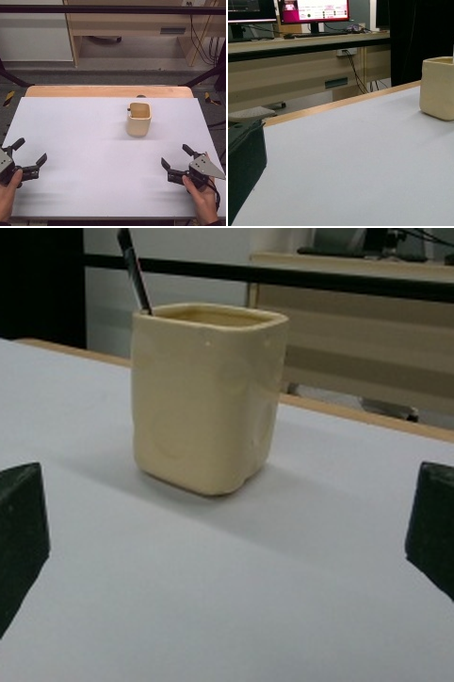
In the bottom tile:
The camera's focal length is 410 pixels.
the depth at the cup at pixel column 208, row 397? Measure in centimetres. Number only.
23.0

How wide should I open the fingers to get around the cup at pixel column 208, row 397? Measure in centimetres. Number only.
9.3

